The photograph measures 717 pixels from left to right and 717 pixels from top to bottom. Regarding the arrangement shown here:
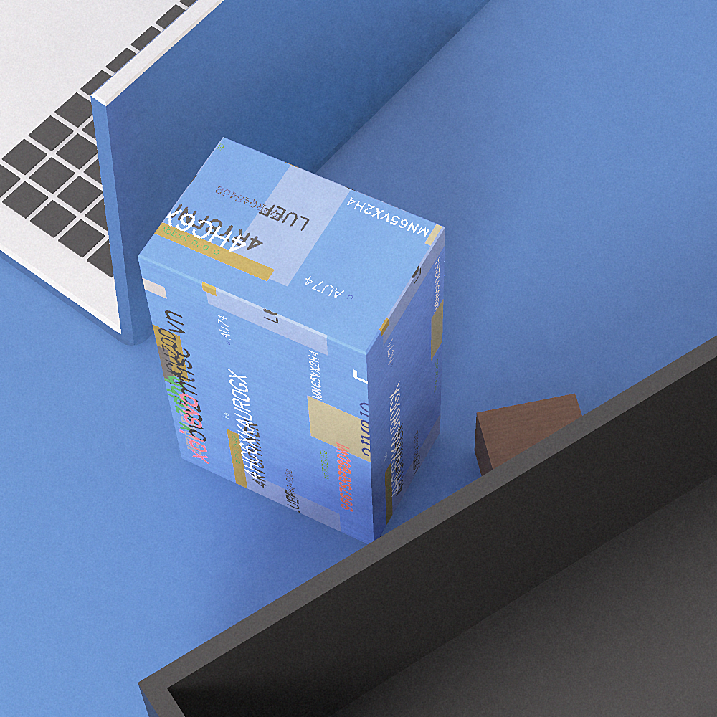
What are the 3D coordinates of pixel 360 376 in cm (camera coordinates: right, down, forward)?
(0.1, 0.7, 69.2)

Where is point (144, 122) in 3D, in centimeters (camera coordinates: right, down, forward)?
(-8.5, -9.4, 73.2)

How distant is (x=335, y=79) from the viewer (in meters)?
0.869

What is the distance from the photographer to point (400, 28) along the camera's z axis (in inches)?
35.29

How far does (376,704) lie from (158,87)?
0.269 meters

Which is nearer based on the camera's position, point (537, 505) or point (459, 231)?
point (537, 505)

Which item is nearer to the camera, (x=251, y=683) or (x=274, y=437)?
(x=251, y=683)

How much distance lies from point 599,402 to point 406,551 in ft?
0.640

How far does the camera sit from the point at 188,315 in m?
0.721

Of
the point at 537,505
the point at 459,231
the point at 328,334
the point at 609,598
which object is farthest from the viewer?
the point at 459,231

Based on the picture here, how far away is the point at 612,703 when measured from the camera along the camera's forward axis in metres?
0.767

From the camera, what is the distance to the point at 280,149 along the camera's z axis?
2.835 ft

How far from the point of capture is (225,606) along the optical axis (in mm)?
798

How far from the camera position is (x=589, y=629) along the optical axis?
0.785 m

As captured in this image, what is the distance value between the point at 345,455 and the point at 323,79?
199 millimetres

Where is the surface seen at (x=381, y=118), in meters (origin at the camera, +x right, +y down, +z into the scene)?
(0.012, -0.122, 0.940)

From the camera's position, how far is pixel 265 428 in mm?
768

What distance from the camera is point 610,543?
806 mm

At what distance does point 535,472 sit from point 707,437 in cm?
11.6

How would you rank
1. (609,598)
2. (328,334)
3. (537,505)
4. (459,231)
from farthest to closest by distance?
1. (459,231)
2. (609,598)
3. (537,505)
4. (328,334)

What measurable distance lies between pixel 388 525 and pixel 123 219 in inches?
7.05

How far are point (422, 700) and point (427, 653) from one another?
2.1 cm
